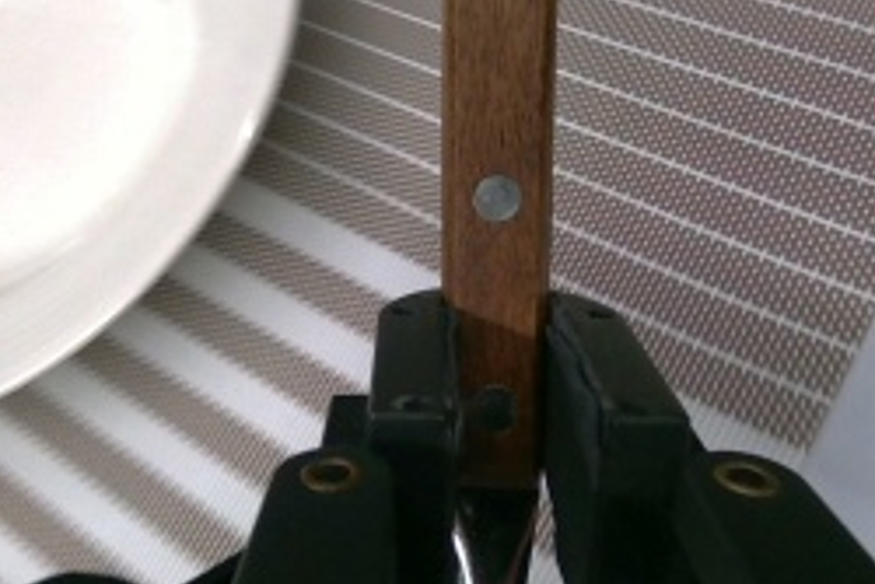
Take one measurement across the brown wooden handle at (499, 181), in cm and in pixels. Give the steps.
True size ≈ 1.3 cm
Opposite edges: (444, 180), (552, 182)
Size in pixels = √((552 − 444)² + (182 − 180)²) = 108 px
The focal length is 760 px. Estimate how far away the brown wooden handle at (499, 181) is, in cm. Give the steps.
Distance = focal length × true size ÷ size in pixels = 760 × 1.3 ÷ 108 = 9.1 cm
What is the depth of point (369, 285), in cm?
19.5
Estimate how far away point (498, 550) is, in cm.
9.2
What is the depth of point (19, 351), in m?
0.18
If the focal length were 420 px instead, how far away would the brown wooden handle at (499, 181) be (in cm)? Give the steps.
Distance = focal length × true size ÷ size in pixels = 420 × 1.3 ÷ 108 = 5.1 cm
